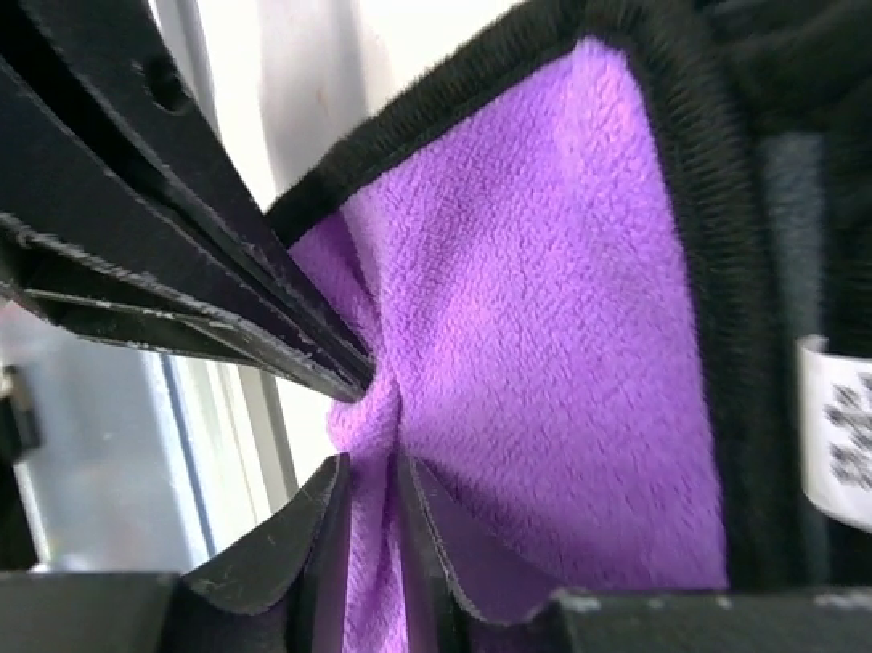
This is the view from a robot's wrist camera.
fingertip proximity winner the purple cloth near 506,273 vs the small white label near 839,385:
the purple cloth
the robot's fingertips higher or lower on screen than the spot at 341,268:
lower
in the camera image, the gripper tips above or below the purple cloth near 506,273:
below
